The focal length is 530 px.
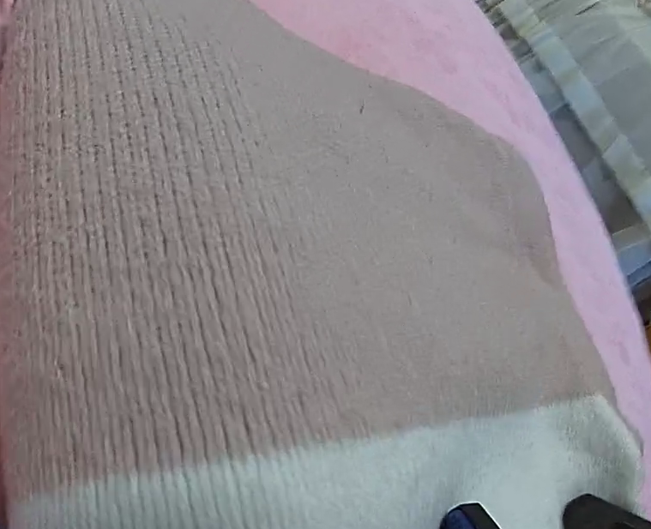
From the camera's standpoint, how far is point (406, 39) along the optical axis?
0.378 meters

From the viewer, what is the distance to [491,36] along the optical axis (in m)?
0.610

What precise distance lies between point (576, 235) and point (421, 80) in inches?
7.60

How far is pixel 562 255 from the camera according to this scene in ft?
1.192

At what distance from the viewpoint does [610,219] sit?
98.9 centimetres

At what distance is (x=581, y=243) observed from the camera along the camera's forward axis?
421 millimetres

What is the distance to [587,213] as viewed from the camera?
50.0 centimetres

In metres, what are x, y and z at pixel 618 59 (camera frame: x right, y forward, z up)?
(0.657, 0.969, 0.466)

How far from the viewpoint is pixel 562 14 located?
1053 millimetres

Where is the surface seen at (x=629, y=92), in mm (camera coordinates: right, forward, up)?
(661, 951, 387)

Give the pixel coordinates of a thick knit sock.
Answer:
(215, 307)

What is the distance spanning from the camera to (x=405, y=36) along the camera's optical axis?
14.93 inches
